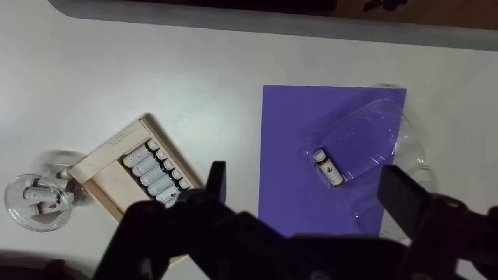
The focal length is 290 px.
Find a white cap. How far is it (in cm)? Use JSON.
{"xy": [319, 154], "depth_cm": 52.3}
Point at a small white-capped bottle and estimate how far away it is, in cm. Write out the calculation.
Pixel: (158, 156)
Endpoints: (132, 174), (164, 152)
Size in pixels = sqrt((164 - 132)^2 + (174 - 152)^2) = 39 px
Real size ≈ 7.7 cm
Distance = focal length * real size / size in pixels = 290 * 7.7 / 39 = 57.3 cm
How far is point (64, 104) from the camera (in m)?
0.53
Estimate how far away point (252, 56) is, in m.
0.50
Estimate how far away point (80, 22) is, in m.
0.49
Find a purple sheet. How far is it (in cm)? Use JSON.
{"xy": [303, 208], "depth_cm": 59.4}
